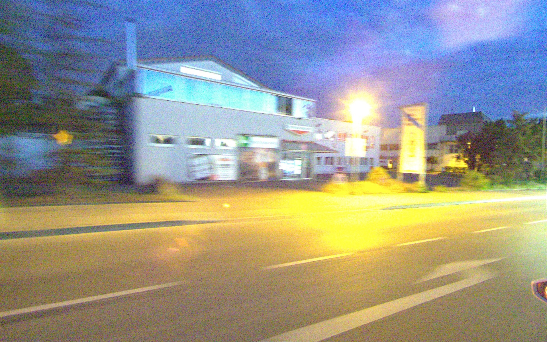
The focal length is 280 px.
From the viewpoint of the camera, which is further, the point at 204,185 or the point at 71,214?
the point at 204,185

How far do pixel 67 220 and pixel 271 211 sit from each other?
17.9 feet

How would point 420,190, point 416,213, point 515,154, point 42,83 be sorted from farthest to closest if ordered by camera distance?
point 515,154 > point 420,190 > point 416,213 > point 42,83

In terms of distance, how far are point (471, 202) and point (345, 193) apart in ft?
21.6

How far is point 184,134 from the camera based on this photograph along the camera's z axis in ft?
60.2

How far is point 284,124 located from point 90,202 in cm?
1726

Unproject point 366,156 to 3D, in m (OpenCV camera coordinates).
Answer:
(13.32, -2.32, 40.96)

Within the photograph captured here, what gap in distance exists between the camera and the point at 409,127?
17.9 m

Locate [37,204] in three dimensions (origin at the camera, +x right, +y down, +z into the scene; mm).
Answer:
(-6473, 813, 7631)

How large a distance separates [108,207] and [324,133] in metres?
29.6

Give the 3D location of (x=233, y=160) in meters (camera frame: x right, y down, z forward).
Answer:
(-3.12, -0.92, 20.62)

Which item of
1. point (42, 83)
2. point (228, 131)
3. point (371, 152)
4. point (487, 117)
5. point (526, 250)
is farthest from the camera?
point (487, 117)

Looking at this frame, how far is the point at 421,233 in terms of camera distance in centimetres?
708

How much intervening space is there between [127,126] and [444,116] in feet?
216

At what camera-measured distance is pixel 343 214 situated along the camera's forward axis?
9.57 m

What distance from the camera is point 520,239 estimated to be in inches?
259

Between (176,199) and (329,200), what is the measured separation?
6098mm

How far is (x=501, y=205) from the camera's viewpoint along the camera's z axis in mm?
13746

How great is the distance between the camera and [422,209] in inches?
441

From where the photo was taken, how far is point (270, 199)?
1099 centimetres

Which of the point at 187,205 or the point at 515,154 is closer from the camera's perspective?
the point at 187,205

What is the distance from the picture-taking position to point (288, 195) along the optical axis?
13.4 m

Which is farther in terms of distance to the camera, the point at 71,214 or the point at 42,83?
the point at 42,83
